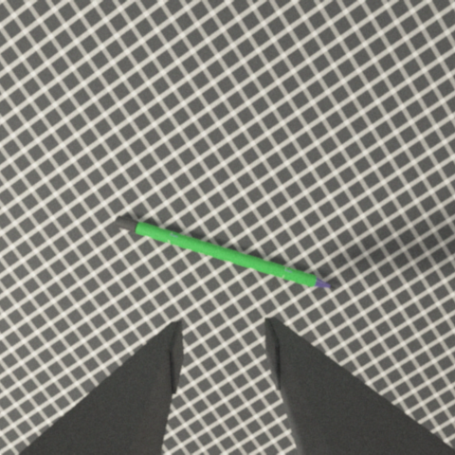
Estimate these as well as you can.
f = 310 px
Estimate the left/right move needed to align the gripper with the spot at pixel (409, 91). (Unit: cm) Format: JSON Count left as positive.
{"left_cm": -11.4}

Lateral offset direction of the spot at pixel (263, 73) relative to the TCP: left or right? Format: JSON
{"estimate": "right"}

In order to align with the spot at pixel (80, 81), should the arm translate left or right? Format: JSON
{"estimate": "left"}

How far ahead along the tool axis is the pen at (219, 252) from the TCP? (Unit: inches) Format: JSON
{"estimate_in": 2.2}

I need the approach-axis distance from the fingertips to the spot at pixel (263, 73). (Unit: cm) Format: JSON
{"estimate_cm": 6.4}

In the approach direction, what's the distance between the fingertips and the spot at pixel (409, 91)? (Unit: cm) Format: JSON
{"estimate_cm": 6.4}

